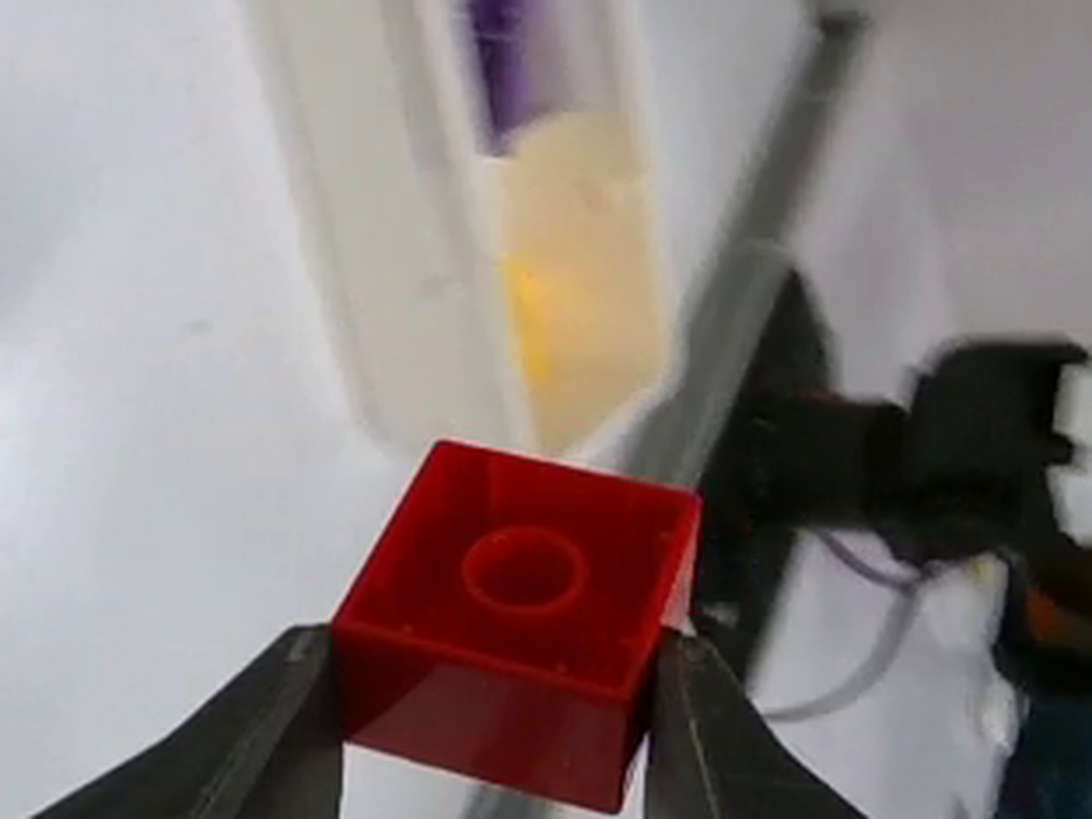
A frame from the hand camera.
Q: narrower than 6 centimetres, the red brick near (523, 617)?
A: yes
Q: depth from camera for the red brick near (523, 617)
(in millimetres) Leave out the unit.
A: 136
